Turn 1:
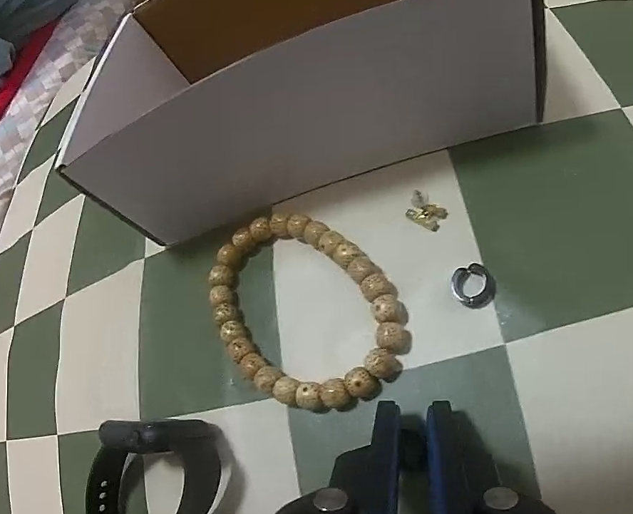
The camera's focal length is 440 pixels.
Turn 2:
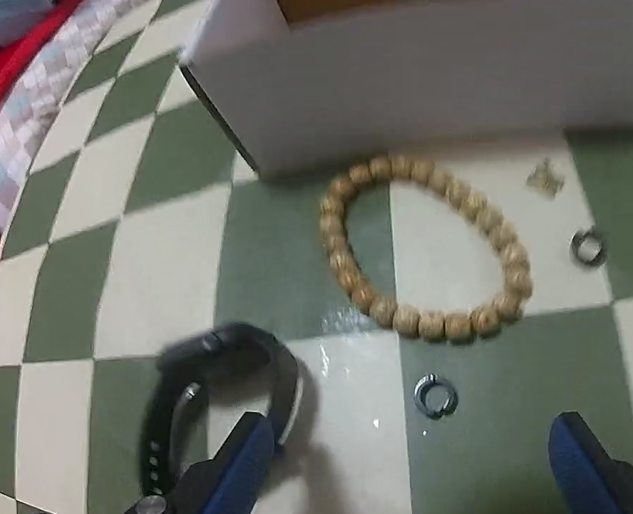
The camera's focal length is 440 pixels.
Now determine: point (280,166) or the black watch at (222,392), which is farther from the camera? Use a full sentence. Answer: Looking at point (280,166) and the black watch at (222,392), the one further back is point (280,166).
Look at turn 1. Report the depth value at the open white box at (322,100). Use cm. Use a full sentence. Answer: From where the picture was taken, the open white box at (322,100) is about 13.8 centimeters away.
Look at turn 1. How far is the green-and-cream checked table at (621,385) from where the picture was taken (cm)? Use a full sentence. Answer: The distance between the lens and the green-and-cream checked table at (621,385) is 10.1 centimeters.
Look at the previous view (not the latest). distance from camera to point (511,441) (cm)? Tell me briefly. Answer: The camera is separated from point (511,441) by 10.9 centimeters.
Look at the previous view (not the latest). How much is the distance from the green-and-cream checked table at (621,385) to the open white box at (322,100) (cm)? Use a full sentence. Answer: The vector from the green-and-cream checked table at (621,385) to the open white box at (322,100) has a length of 13.0 centimeters.
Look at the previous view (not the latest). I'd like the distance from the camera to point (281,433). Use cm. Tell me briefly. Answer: The range from the camera to point (281,433) is 14.2 centimeters.
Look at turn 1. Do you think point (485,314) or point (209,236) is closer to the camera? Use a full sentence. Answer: Out of point (485,314) and point (209,236), closest to the camera is point (485,314).
